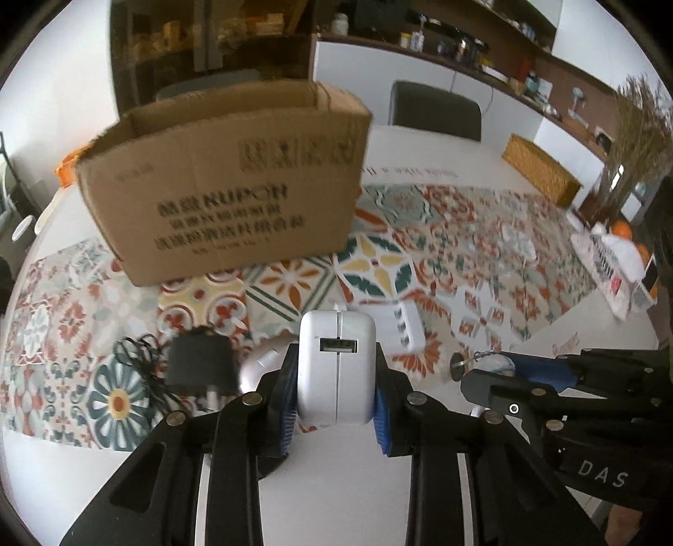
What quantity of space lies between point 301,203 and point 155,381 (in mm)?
180

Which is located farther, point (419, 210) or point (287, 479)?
point (419, 210)

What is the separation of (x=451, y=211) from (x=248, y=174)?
12.28 inches

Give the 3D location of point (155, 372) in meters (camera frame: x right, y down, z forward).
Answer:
(-0.147, 0.072, 0.168)

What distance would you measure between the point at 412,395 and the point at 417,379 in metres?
0.133

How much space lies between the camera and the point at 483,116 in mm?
976

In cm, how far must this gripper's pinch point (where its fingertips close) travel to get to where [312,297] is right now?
11.1

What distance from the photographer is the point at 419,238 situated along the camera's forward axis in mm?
307

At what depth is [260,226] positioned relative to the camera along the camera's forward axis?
0.204 meters

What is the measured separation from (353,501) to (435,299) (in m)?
0.203

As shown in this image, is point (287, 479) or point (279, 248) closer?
point (287, 479)

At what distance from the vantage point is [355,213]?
32.0 cm

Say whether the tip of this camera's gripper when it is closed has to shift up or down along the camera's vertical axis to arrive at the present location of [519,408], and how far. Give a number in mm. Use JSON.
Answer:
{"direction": "down", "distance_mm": 20}

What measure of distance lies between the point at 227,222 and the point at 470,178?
0.487 metres

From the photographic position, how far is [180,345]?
166 mm

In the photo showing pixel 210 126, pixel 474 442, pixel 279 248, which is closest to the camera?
pixel 474 442

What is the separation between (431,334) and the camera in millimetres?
227

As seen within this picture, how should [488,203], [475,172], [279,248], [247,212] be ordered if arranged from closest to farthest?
[247,212] → [279,248] → [488,203] → [475,172]

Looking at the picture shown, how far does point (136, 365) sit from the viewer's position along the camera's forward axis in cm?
14.8

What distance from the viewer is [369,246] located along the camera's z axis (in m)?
0.286

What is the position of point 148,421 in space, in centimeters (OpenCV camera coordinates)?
(-15.0, 11.0, 14.7)

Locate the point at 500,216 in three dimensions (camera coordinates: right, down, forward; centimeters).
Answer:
(29.5, -12.2, 37.8)

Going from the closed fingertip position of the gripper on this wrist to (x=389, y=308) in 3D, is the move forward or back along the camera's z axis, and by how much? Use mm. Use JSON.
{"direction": "forward", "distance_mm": 97}

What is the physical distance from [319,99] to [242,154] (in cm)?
16.0

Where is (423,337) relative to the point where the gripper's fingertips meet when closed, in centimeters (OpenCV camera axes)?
(7.6, 0.9, 7.5)

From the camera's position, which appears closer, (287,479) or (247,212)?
(287,479)

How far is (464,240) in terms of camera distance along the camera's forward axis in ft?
1.044
